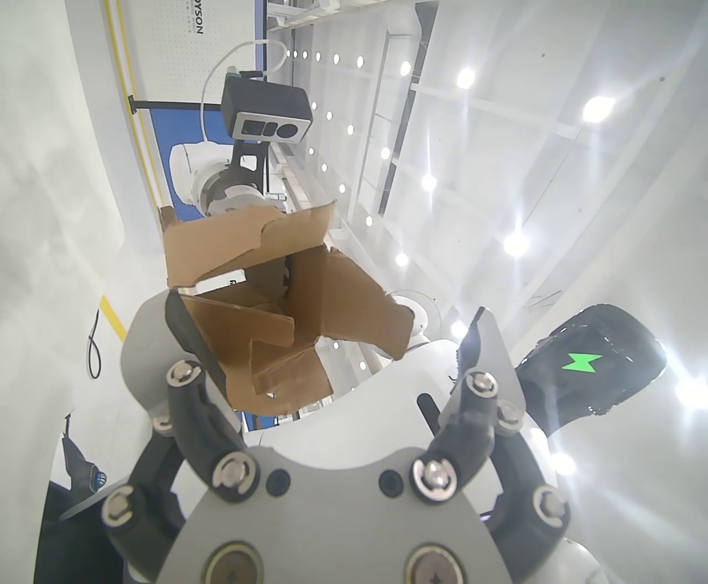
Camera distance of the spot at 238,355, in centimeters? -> Its depth is about 12.9 cm.
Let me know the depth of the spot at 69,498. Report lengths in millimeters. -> That's 515 mm.
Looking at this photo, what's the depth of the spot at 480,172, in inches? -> 168.3 in.
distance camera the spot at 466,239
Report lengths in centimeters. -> Somewhere near 463.6 cm.
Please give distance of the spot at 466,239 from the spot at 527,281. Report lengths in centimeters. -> Looks like 119.8 cm.
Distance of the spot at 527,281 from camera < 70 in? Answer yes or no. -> No.
